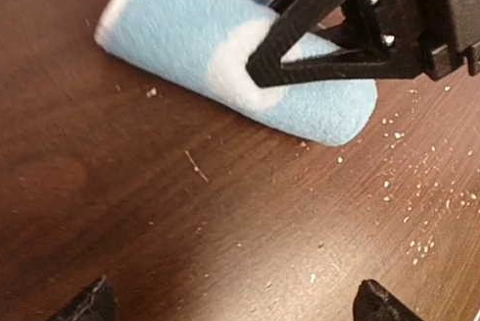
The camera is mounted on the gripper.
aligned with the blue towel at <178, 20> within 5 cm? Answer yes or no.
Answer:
no
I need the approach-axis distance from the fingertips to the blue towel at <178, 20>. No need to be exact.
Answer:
Roughly 7 cm.
